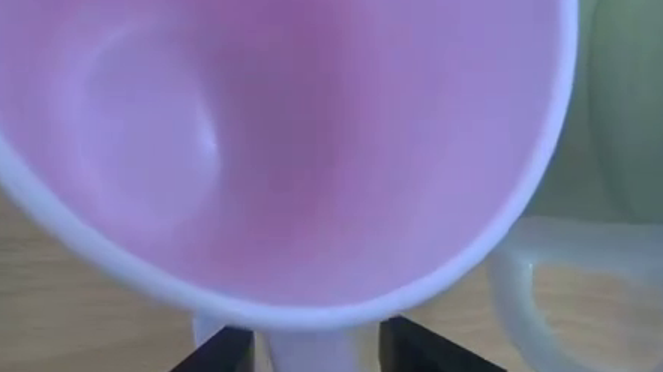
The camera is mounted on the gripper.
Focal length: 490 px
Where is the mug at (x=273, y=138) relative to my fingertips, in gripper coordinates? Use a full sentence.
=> It's 1.0cm to the left, 3.7cm up and 3.9cm forward in the gripper's frame.
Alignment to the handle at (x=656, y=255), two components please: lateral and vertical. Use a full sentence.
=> The planar move that aligns the end effector with the handle at (x=656, y=255) is 7.4cm to the right and 1.7cm up.
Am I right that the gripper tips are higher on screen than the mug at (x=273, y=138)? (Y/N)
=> N.
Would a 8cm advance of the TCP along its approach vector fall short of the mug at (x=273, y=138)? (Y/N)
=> N
